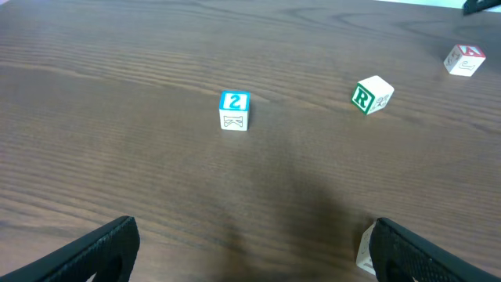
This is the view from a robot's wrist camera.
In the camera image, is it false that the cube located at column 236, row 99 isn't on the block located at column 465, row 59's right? no
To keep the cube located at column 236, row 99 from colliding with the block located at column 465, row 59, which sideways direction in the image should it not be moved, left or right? right
